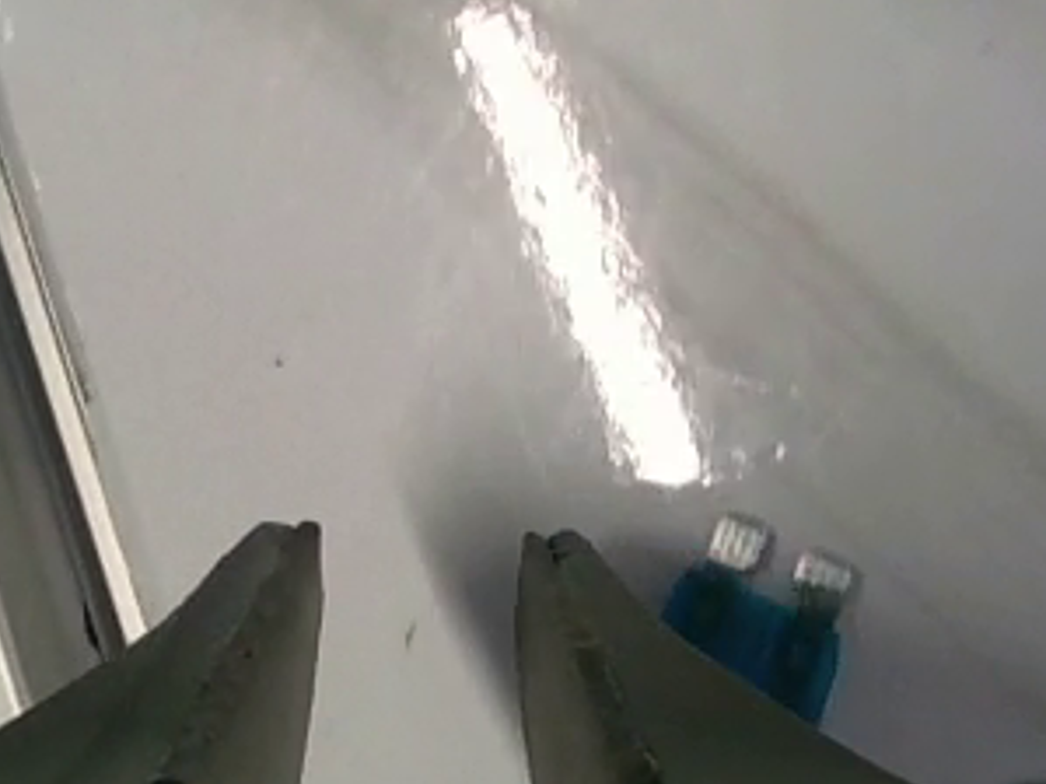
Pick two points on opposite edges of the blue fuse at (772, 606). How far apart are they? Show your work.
Real size ≈ 1.7 cm
Endpoints: (701, 562), (840, 649)
Size in the image = √((840 - 701)² + (649 - 562)²) = 164 px
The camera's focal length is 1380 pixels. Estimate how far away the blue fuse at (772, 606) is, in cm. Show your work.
Distance from the camera = focal length · real size / size in the image = 1380 · 1.7 / 164 = 14.3 cm
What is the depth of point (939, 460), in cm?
13.2
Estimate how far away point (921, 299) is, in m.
0.132
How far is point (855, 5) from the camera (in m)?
0.135
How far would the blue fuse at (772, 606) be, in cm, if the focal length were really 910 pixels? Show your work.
Distance from the camera = focal length · real size / size in the image = 910 · 1.7 / 164 = 9.4 cm
